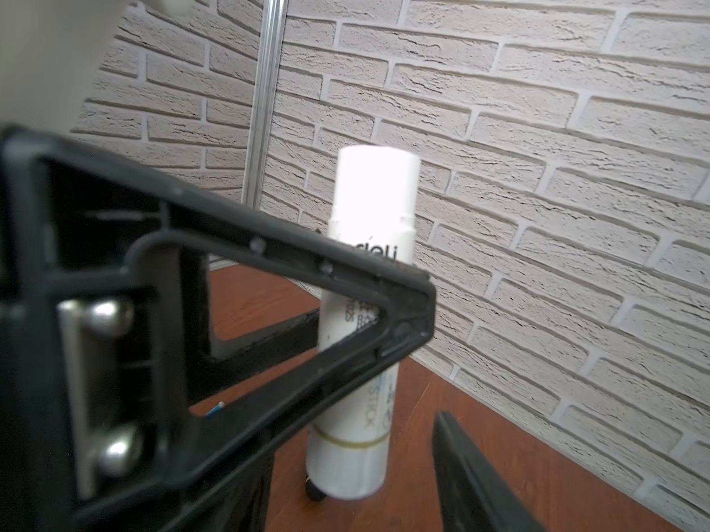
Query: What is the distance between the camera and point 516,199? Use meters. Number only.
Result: 0.495
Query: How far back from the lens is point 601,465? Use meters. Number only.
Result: 0.503
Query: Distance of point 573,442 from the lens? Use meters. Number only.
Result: 0.518
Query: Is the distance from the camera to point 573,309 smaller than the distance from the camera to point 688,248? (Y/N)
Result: N
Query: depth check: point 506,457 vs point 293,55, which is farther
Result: point 293,55
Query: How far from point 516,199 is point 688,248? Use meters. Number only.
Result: 0.216
